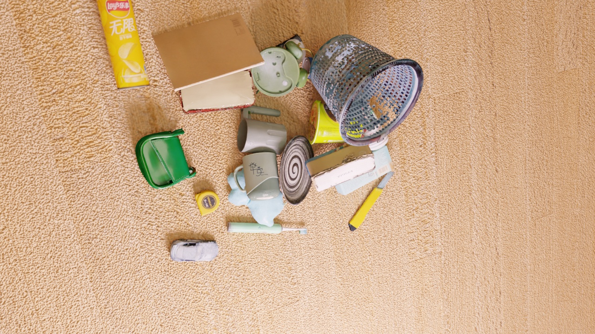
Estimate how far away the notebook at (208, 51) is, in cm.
96.2
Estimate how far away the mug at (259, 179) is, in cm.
103.9
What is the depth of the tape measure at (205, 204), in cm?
105.7
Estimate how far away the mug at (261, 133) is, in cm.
105.5
